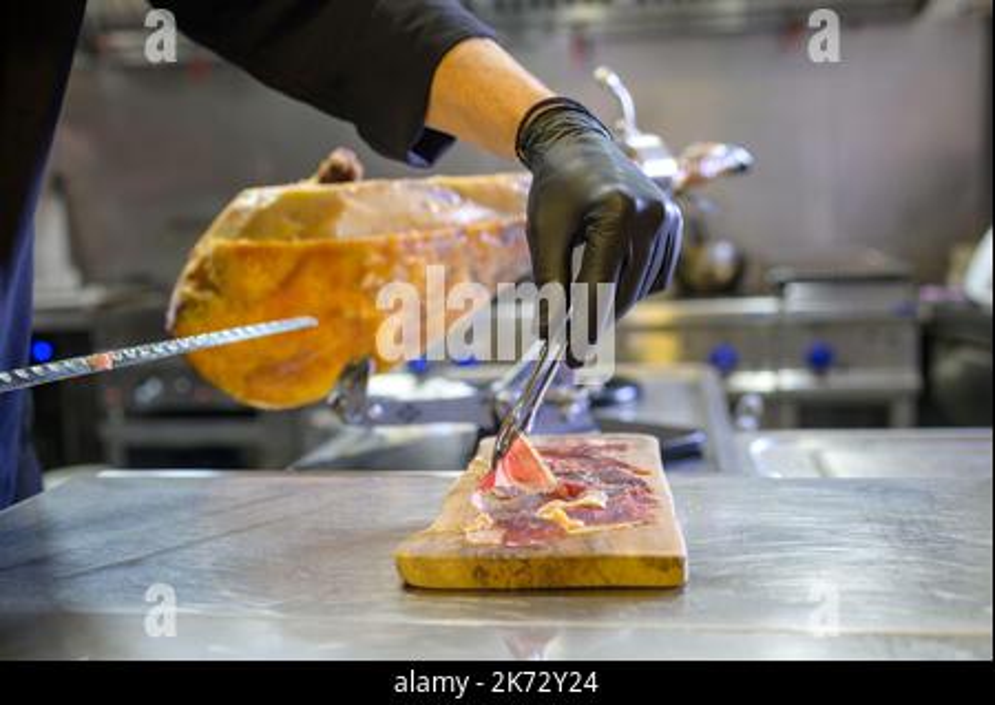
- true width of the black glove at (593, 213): 9.1 cm
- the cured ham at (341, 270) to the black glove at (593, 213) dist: 47.7 cm
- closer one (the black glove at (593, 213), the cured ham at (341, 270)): The black glove
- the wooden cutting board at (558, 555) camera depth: 98.4 cm
